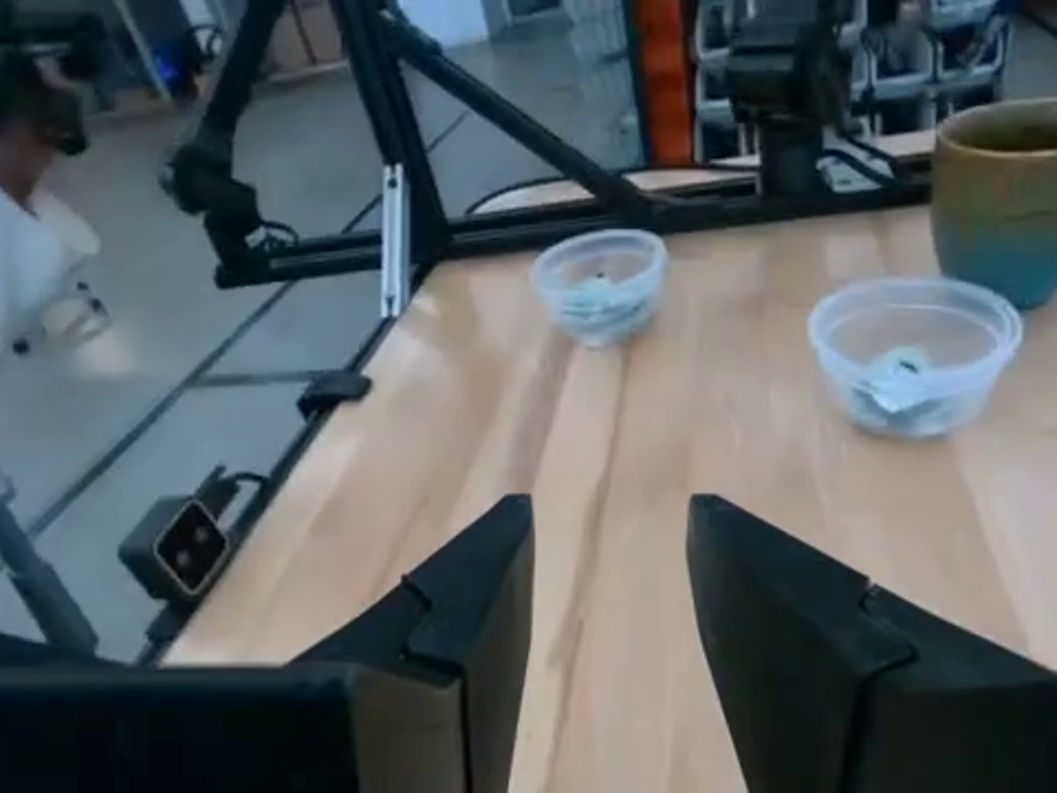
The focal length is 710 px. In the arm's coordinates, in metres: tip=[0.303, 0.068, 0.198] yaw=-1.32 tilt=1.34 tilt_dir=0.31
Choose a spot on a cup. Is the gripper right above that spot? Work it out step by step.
Cup: pixel (1036, 241)
Spot straight below the gripper: below the picture
Offset right in the picture ~ 0.257 m
Offset up in the picture ~ 0.320 m
Picture right, in the arm's axes = (cos(yaw), sin(yaw)) = (cos(-1.32), sin(-1.32)) = (0.248, -0.969)
Picture up, in the arm's axes = (-sin(yaw), cos(yaw)) = (0.969, 0.248)
Move = offset right * picture right + offset up * picture up = 0.257 * (0.248, -0.969) + 0.320 * (0.969, 0.248) = (0.374, -0.170) m
Target = tip + move = (0.303, 0.068) + (0.374, -0.170) = (0.677, -0.102) m
Distance to move = sqrt(0.374**2 + (-0.170)**2) = 0.411 m
Lined up (within 0.02 m)? 0.411 >= 0.02, so no
